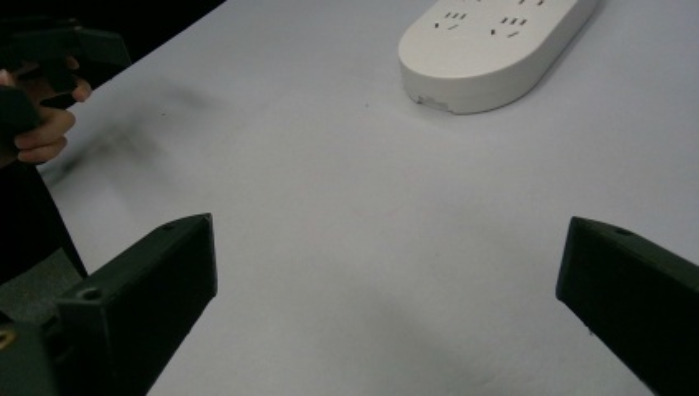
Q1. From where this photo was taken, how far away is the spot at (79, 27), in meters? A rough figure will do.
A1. About 0.30 m.

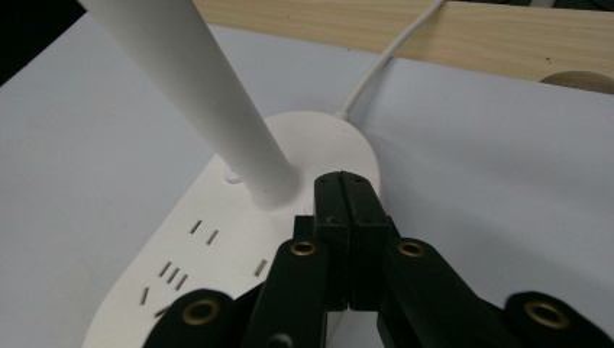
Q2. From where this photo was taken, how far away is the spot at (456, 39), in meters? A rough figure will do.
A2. About 0.24 m.

